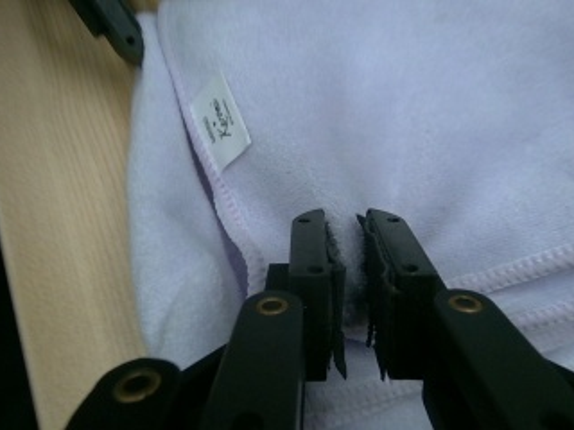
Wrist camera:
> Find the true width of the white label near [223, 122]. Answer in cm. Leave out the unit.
2.1
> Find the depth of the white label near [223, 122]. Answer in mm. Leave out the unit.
167
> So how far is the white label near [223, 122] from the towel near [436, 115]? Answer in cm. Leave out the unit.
10.0
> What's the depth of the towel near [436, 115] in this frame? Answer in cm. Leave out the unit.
18.7
